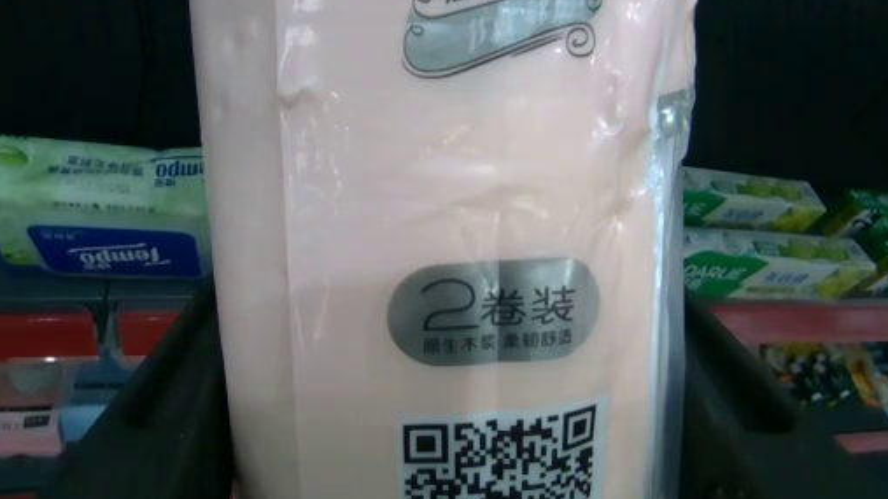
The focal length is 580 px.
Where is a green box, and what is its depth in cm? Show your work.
Position in the image: (747, 267)
Opposite edges: (777, 297), (780, 233)
Size in pixels = √((780 − 777)² + (297 − 233)²) = 64 px
Real size ≈ 6.0 cm
Depth = focal length × real size / size in pixels = 580 × 6.0 / 64 = 54.4 cm
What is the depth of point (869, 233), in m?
0.561
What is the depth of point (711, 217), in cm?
53.7
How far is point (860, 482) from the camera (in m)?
0.070
